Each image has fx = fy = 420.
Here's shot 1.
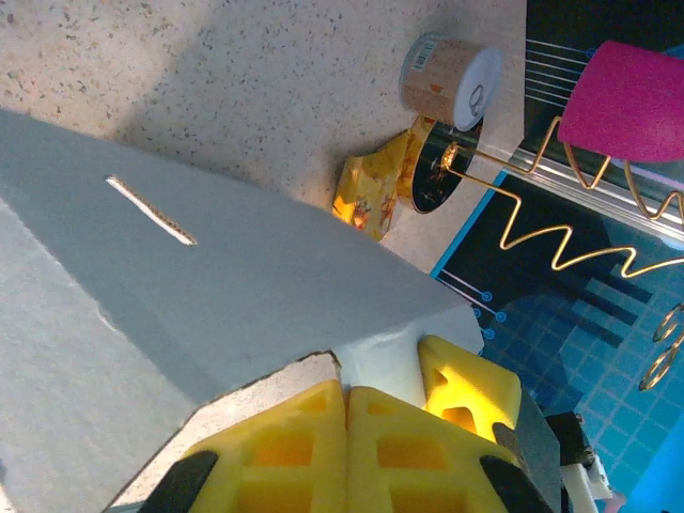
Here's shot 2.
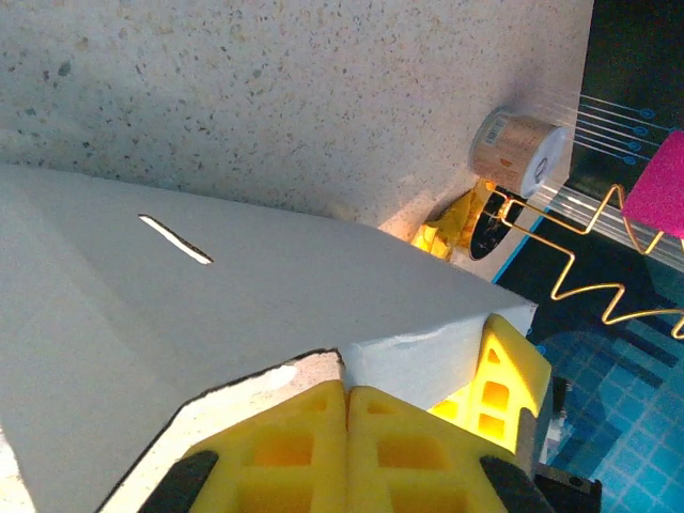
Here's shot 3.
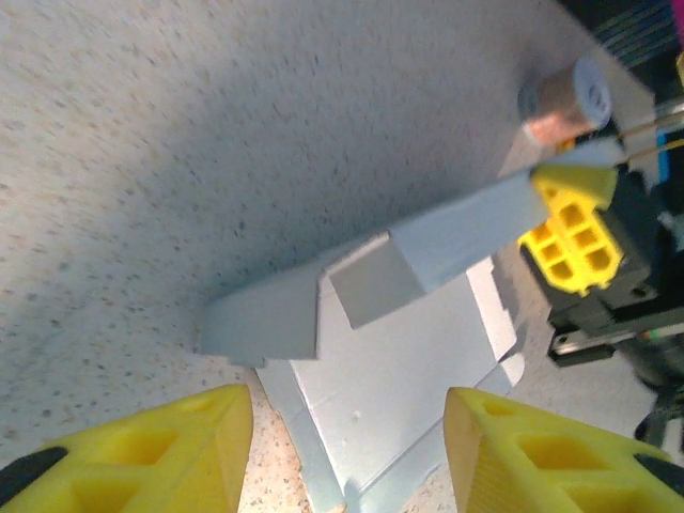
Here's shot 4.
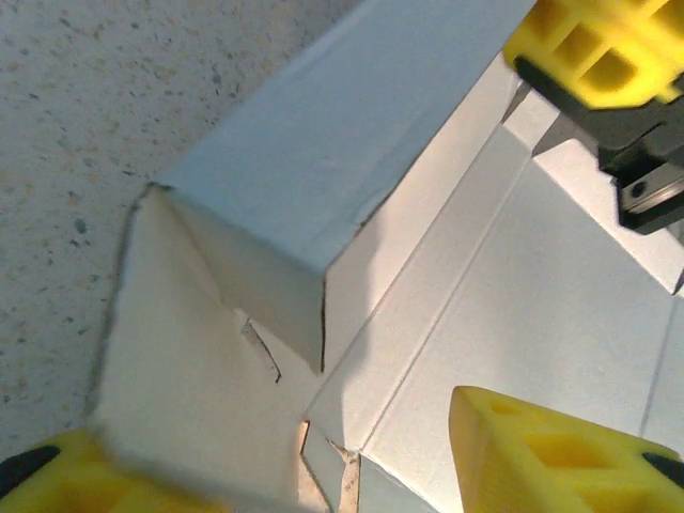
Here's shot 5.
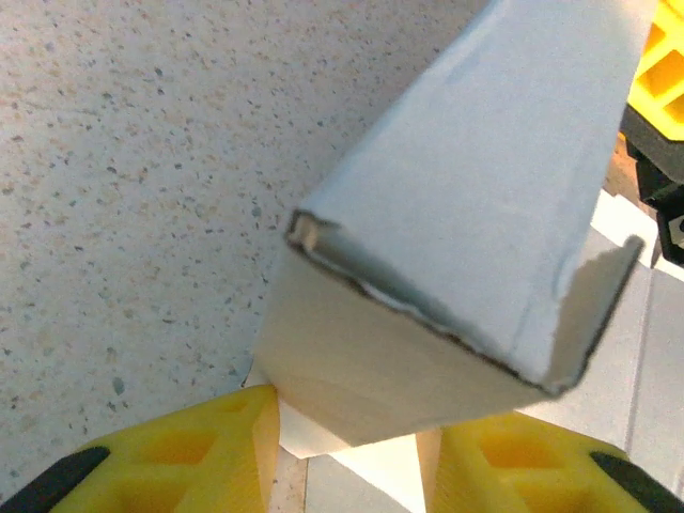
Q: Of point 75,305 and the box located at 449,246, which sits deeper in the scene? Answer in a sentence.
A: Point 75,305 sits farther back.
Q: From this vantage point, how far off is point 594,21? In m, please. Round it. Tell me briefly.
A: Depth: 0.07 m.
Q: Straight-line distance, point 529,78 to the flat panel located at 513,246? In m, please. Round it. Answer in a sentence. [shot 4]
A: I get 0.12 m.
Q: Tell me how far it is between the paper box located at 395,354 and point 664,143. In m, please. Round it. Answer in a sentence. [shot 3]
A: I get 0.75 m.
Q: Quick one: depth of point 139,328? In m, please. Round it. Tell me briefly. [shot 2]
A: 0.08 m.
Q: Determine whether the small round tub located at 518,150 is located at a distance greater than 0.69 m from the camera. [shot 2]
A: nope
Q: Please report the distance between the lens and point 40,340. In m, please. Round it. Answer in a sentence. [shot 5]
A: The depth is 0.14 m.
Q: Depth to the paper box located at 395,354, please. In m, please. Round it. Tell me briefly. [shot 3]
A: Estimated at 0.31 m.
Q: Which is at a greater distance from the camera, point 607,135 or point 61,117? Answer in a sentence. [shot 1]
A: My answer is point 607,135.
